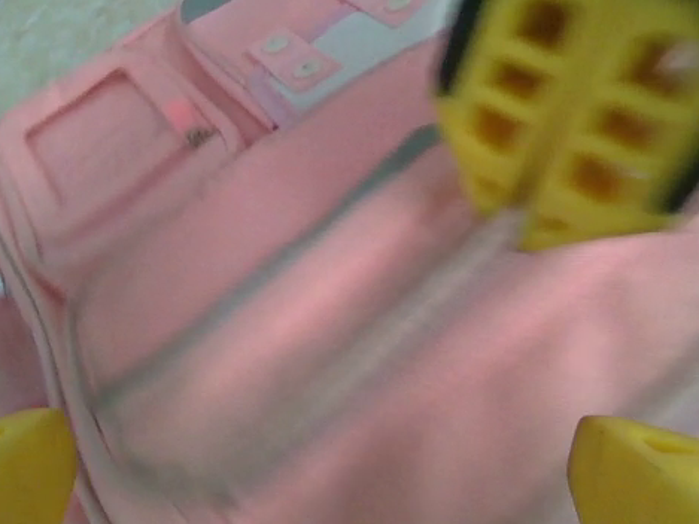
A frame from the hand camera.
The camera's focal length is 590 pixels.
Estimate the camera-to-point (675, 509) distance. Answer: 7 centimeters.
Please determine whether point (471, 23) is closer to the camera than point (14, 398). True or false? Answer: True.
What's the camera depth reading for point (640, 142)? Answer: 10 centimeters.
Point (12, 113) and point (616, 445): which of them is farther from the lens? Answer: Point (12, 113).
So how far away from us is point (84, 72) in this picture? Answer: 33 centimeters.
